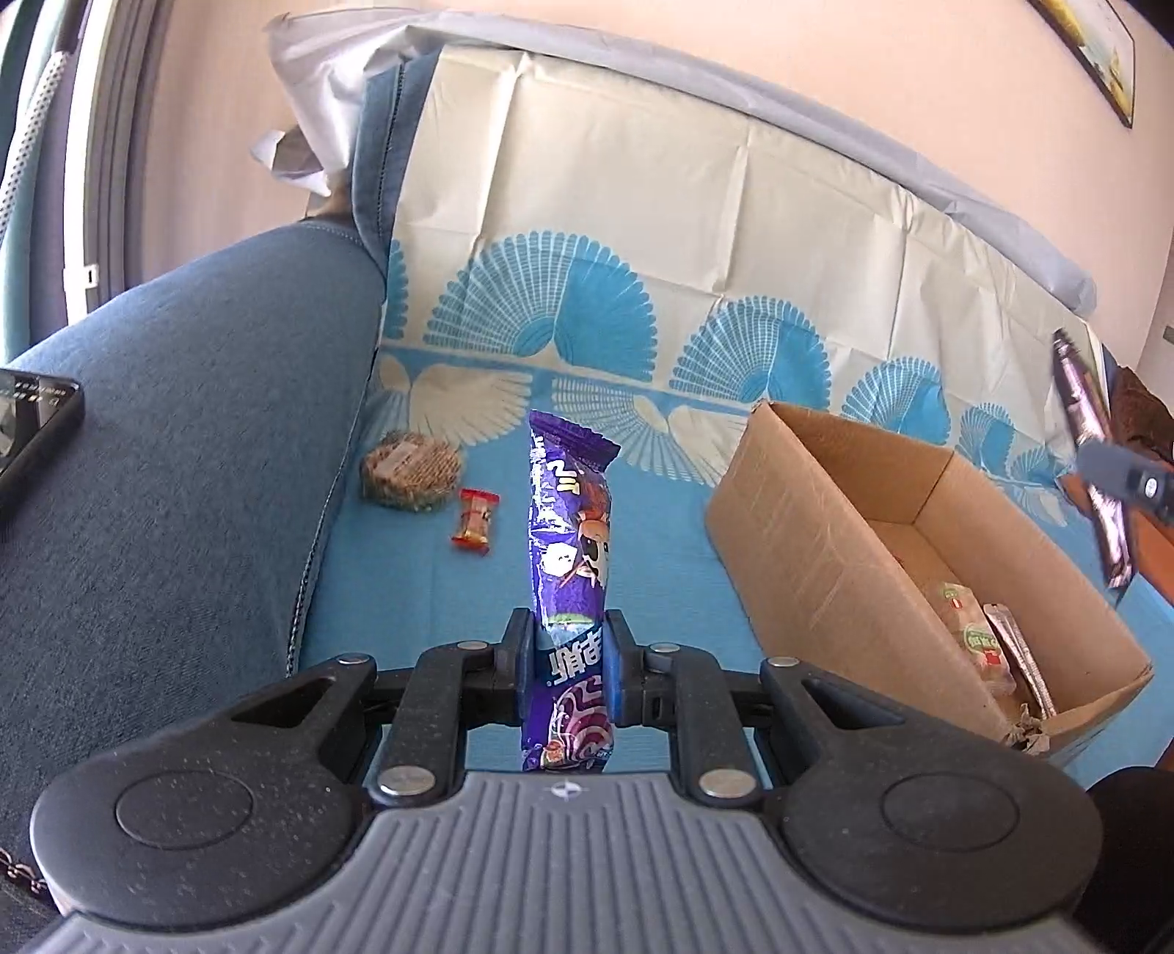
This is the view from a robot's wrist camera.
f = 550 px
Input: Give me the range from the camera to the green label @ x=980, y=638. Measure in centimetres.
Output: Around 34.0 cm.
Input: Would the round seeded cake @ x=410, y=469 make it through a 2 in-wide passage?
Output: No.
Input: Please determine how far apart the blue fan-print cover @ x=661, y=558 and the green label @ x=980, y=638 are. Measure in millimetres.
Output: Around 285 mm.
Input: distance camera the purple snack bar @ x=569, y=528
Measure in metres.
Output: Around 0.152 m.
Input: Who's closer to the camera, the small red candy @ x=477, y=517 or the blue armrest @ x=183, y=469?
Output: The blue armrest.
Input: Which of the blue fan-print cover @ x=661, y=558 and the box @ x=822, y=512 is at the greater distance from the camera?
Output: The blue fan-print cover.
